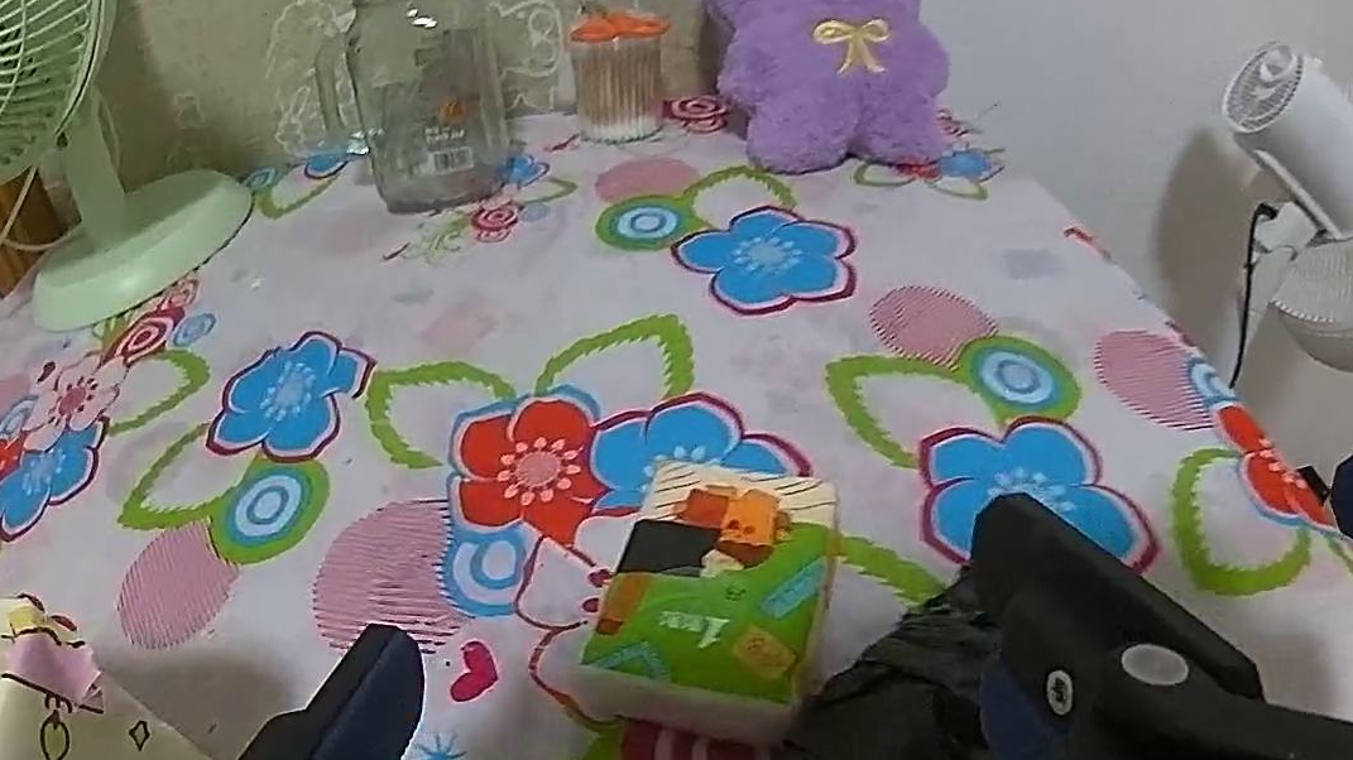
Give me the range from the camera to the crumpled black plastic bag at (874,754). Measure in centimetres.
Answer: 14.6 centimetres.
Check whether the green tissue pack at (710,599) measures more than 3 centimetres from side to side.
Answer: Yes.
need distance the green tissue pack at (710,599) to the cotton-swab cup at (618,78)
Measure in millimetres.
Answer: 347 millimetres.
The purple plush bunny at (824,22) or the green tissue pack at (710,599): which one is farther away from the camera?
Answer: The purple plush bunny.
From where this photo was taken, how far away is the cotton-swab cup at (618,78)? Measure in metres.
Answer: 0.424 metres.
